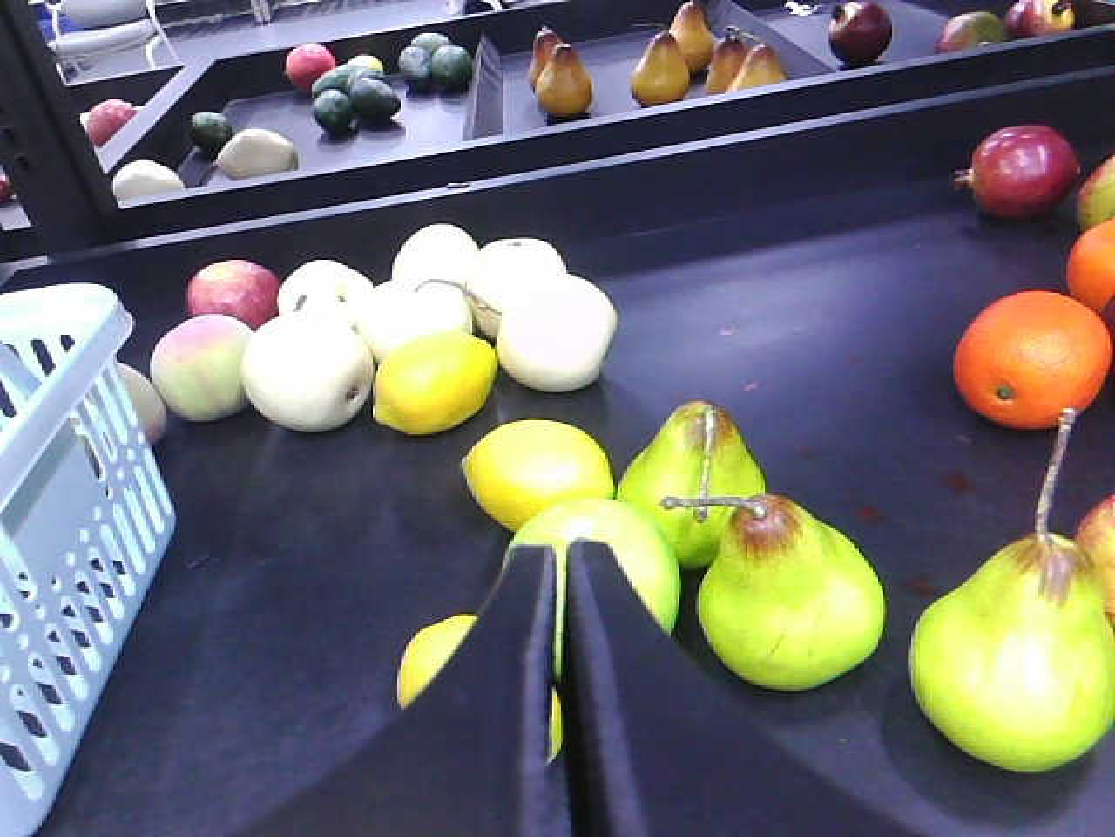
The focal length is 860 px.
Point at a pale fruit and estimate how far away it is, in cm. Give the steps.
Location: (532, 462)
Opposite edges: (470, 490), (601, 446)
Apparent size = √((601 - 470)² + (490 - 446)²) = 138 px
True size ≈ 7.7 cm
Depth = focal length · true size / apparent size = 860 · 7.7 / 138 = 48.0 cm
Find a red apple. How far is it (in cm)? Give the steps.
Location: (861, 30)
Opposite edges: (828, 33), (891, 33)
Apparent size = 891 - 828 = 63 px
True size ≈ 7.9 cm
Depth = focal length · true size / apparent size = 860 · 7.9 / 63 = 107.8 cm
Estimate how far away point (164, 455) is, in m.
0.616
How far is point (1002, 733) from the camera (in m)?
0.315
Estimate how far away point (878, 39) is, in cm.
112.6
